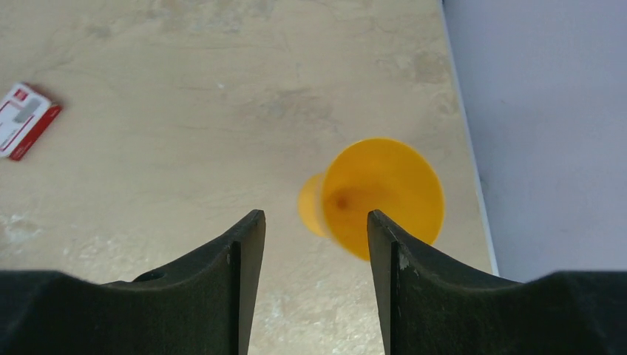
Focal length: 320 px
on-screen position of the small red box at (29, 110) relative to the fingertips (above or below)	Above.
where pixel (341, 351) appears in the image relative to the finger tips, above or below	Below.
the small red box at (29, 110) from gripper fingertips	331 mm.
